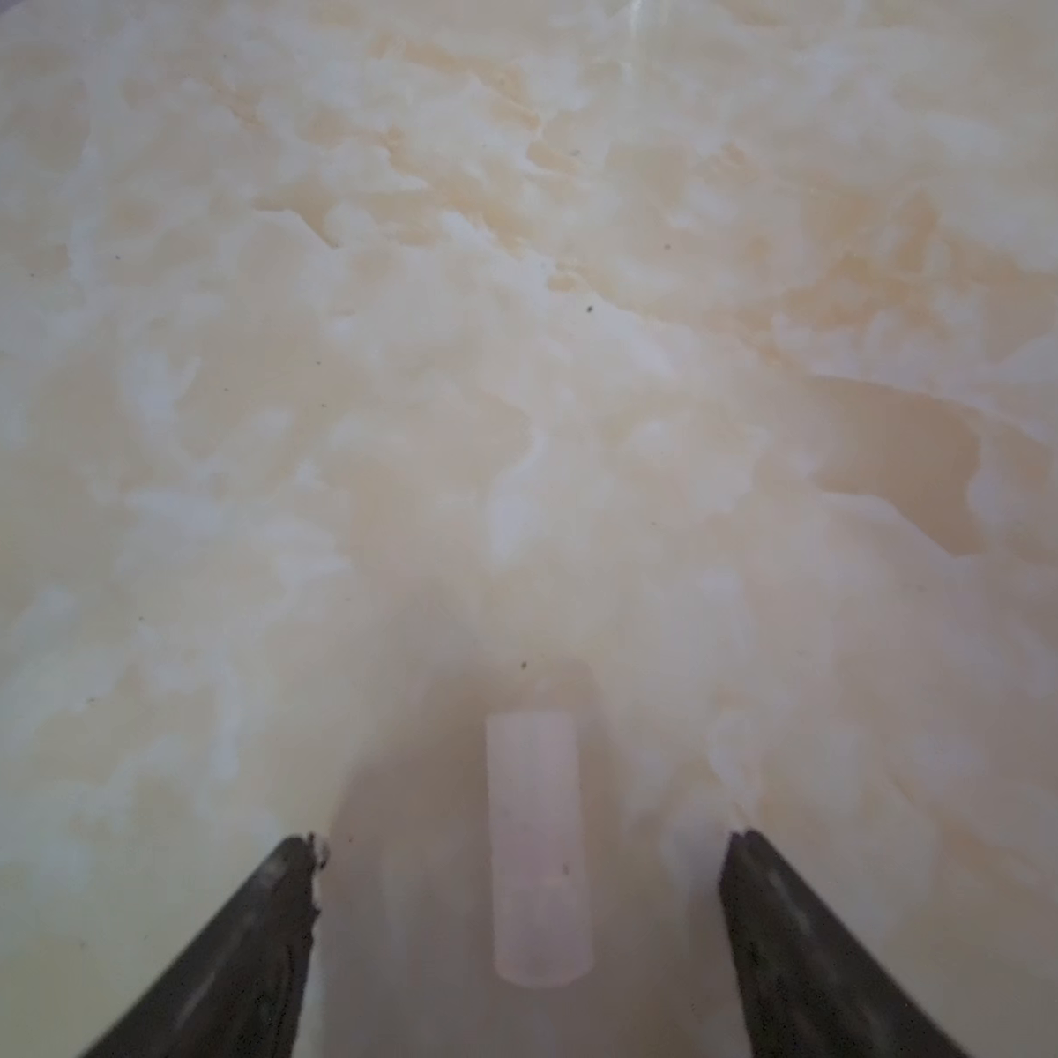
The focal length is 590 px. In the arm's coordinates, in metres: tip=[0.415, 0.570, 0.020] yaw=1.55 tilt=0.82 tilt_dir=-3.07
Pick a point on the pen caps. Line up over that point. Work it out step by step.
Pen caps: at (535, 787)
Going straight down, the gripper lands at: (511, 864)
Offset right in the image: about 0.004 m
Offset up in the image: about 0.011 m
Image right, in the arm's axes = (cos(yaw), sin(yaw)) = (cos(1.55), sin(1.55)) = (0.021, 1.000)
Image up, in the arm's axes = (-sin(yaw), cos(yaw)) = (-1.000, 0.021)
Move = offset right * image right + offset up * image up = 0.004 * (0.021, 1.000) + 0.011 * (-1.000, 0.021) = (-0.011, 0.004) m
Goal = tip + move = (0.415, 0.570) + (-0.011, 0.004) = (0.404, 0.574) m
Distance to move = sqrt((-0.011)^2 + 0.004^2) = 0.012 m
Lined up before moving (within 0.02 m)? 0.012 < 0.02, so yes
